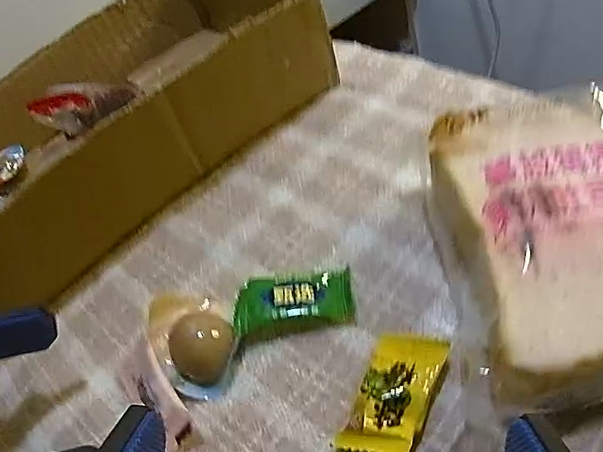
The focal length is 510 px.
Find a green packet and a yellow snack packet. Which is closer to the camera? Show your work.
Green packet: pixel (306, 297), depth ≈ 19.2 cm
Yellow snack packet: pixel (402, 376), depth ≈ 16.4 cm
Comparison: 16.4 < 19.2
Answer: yellow snack packet
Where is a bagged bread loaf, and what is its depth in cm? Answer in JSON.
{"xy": [572, 256], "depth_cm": 14.2}
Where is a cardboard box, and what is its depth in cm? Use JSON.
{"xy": [274, 62], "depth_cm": 23.9}
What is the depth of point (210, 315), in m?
0.190
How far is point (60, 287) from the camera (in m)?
0.228
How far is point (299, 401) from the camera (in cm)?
17.5
